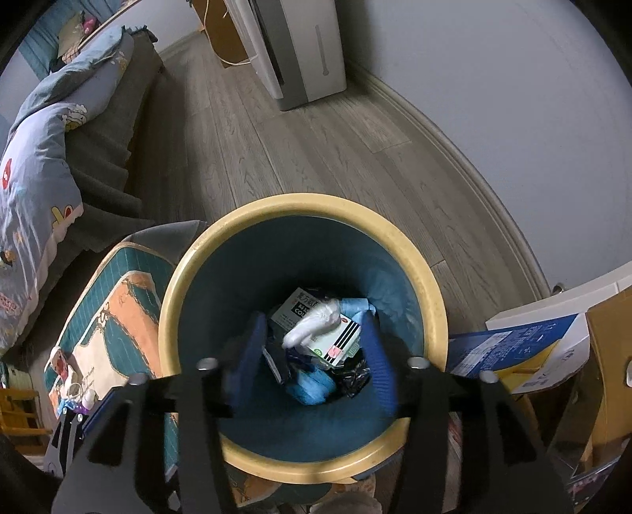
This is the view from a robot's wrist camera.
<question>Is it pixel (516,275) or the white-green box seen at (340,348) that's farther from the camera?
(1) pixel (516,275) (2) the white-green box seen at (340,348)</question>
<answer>1</answer>
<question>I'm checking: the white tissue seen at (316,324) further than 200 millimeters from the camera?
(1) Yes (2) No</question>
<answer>1</answer>
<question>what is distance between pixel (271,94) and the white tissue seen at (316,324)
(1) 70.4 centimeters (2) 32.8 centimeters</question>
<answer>1</answer>
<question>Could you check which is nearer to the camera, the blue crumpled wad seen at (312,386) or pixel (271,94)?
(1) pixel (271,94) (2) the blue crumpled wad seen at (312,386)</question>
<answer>2</answer>
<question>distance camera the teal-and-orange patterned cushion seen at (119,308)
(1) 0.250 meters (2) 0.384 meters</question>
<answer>1</answer>
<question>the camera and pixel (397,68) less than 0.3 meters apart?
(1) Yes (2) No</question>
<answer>2</answer>
